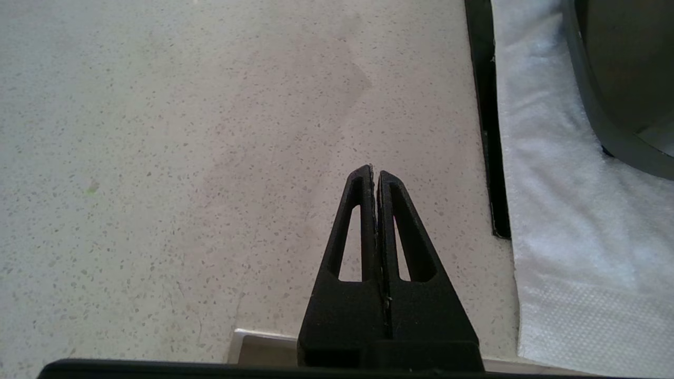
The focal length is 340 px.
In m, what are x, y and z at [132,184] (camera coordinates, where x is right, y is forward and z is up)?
(-0.175, 0.290, 0.008)

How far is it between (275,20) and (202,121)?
0.525 feet

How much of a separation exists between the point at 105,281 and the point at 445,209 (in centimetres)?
27.6

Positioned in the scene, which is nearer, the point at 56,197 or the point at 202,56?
the point at 56,197

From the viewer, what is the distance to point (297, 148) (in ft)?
1.033

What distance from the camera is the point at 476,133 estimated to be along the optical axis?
331 mm

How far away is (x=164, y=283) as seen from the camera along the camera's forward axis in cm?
25.7

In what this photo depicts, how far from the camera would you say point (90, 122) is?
0.317 metres

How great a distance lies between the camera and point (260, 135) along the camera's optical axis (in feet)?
1.047

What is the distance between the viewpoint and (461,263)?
27.5 centimetres

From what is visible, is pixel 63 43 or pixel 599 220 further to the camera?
pixel 63 43

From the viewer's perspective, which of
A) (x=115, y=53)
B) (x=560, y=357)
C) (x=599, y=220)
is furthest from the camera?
(x=115, y=53)

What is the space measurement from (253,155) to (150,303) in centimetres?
14.4

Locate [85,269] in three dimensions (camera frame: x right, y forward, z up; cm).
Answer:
(-19.3, 25.9, -5.8)

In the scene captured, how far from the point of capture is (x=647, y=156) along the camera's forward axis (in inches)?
11.42

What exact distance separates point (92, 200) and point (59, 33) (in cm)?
22.3

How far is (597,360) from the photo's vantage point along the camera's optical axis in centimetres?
24.7

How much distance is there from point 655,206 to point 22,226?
20.84 inches

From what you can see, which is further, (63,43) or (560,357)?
(63,43)

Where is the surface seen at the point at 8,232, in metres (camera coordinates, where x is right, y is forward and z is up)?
(-0.261, 0.269, -0.031)

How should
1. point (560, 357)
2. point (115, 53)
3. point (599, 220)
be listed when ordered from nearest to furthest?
point (560, 357) < point (599, 220) < point (115, 53)

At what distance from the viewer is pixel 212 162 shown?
0.303m

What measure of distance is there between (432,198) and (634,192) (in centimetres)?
18.5
